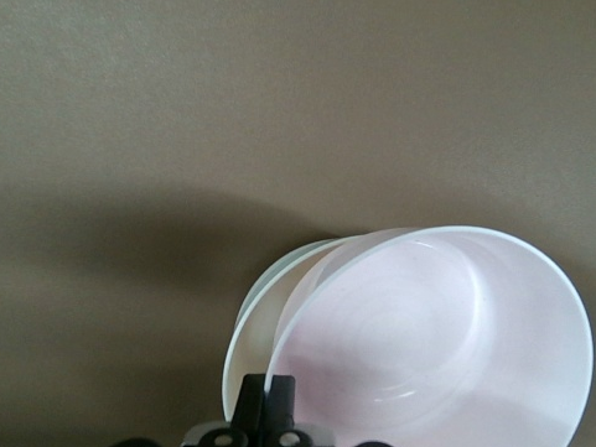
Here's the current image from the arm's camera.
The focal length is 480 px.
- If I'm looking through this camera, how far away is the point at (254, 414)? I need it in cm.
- 13.4 cm
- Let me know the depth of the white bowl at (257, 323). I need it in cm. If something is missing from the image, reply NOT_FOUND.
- 22.0 cm
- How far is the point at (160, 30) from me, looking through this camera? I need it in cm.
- 20.0 cm
